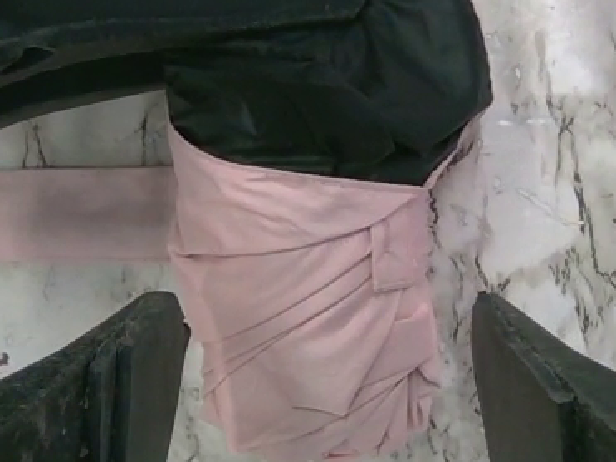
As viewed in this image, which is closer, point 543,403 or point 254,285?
point 543,403

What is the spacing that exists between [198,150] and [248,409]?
0.196 ft

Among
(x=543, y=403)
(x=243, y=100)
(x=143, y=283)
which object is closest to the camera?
(x=543, y=403)

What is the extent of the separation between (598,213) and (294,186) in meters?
0.094

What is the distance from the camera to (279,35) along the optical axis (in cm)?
14.9

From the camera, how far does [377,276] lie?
158mm

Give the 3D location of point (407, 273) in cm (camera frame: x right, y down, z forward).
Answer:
(2.3, 1.0, 16.2)

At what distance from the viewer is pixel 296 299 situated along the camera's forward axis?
0.516 ft

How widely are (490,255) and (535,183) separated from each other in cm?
2.4

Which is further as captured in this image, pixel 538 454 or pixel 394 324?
pixel 394 324

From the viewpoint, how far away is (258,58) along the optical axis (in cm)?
14.8

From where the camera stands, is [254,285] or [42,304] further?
[42,304]

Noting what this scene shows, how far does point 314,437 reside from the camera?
16.4cm

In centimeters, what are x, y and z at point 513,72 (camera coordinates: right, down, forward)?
(5.8, -4.4, 19.8)

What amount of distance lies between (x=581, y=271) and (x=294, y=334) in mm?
88

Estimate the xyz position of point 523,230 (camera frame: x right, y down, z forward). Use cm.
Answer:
(6.1, 0.0, 20.0)

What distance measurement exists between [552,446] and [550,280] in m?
0.119

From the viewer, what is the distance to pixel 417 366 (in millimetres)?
170

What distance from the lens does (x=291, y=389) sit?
16.2cm

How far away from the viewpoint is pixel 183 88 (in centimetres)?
15.6

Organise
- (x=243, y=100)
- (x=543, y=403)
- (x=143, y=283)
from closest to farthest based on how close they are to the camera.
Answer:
1. (x=543, y=403)
2. (x=243, y=100)
3. (x=143, y=283)

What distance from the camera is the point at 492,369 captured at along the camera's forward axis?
0.125 meters
